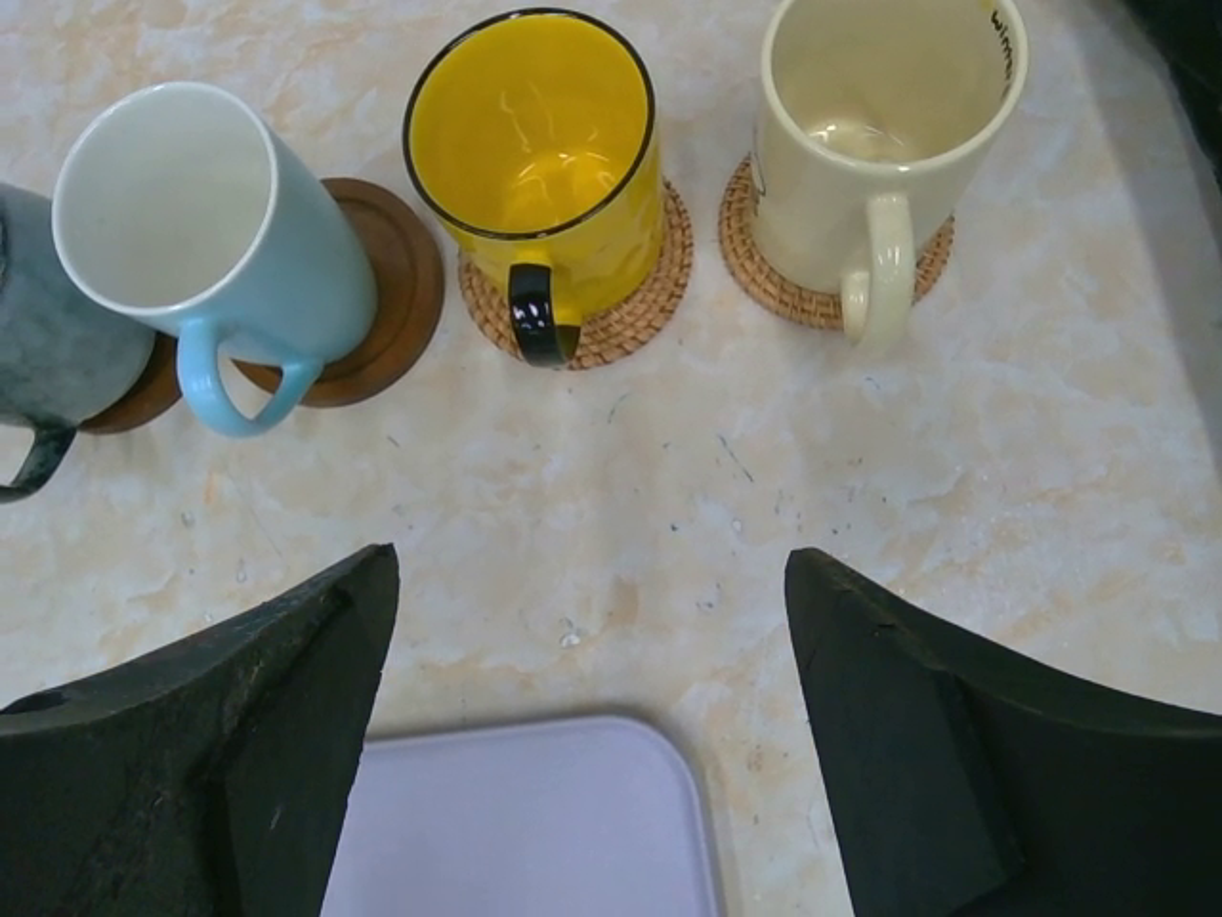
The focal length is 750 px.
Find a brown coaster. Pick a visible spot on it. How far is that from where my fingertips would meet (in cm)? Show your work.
Where the fingertips would meet: at (592, 566), depth ≈ 14.9 cm
Brown coaster: at (401, 249), depth ≈ 34.3 cm
Ahead = object depth − fingertip depth = 34.3 − 14.9 = 19.4 cm
Right of the fingertips ≈ -9.2 cm
Down from the fingertips ≈ -11.9 cm
Straight-line distance = √(ahead² + right² + down²) = √(19.4² + (-9.2)² + (-11.9)²) = 24.5 cm
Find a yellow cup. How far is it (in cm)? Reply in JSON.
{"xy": [527, 125], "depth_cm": 30.5}
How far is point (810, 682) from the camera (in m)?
0.13
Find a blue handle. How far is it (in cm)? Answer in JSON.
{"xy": [201, 335], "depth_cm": 24.3}
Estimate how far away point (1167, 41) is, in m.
0.30
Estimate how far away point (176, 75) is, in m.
0.39
